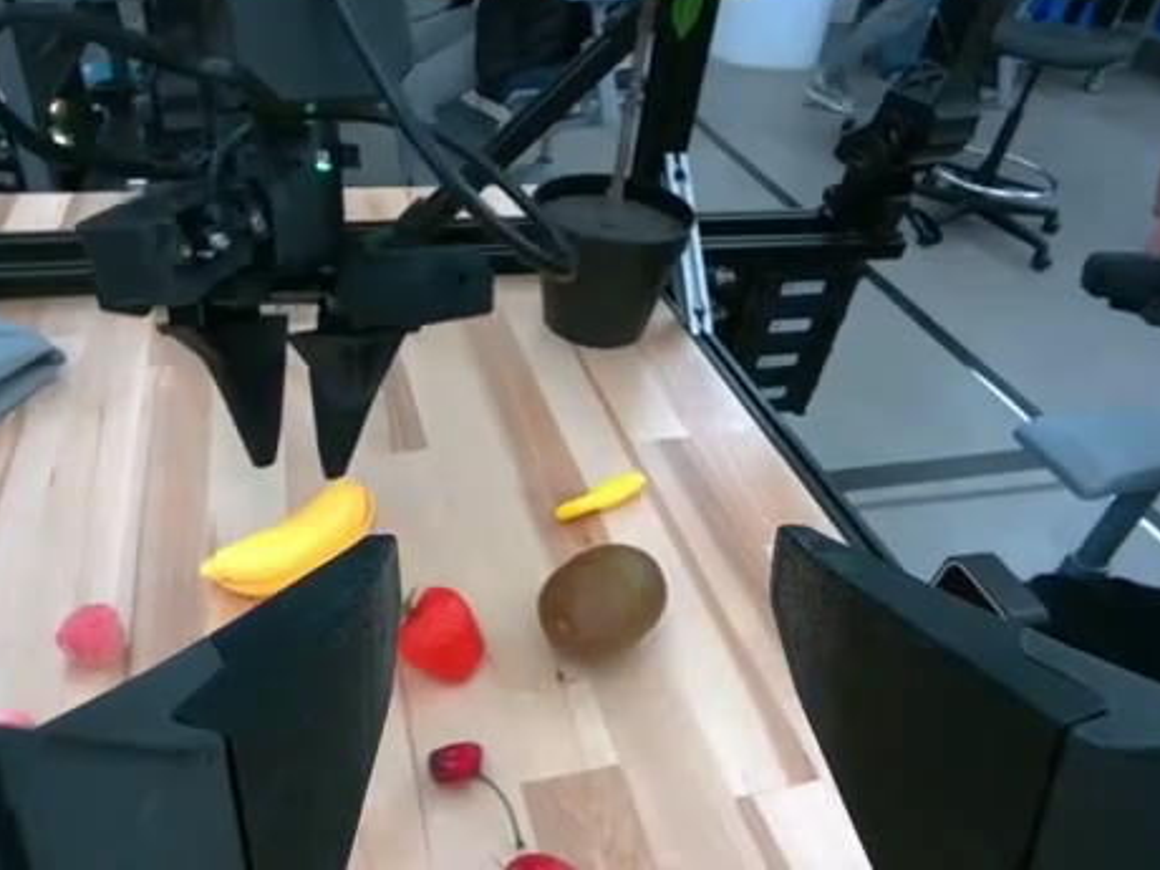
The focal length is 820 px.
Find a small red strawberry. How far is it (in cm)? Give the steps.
Pixel: (440, 646)
Endpoints: (434, 676), (455, 590)
Span in pixels = sqrt((455 - 434)^2 + (676 - 590)^2) = 89 px
Physical span ≈ 4.1 cm
Depth = focal length * physical span / span in pixels = 820 * 4.1 / 89 = 37.8 cm
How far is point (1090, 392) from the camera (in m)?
2.388
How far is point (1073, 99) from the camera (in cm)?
507.8
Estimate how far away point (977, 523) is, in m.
1.880
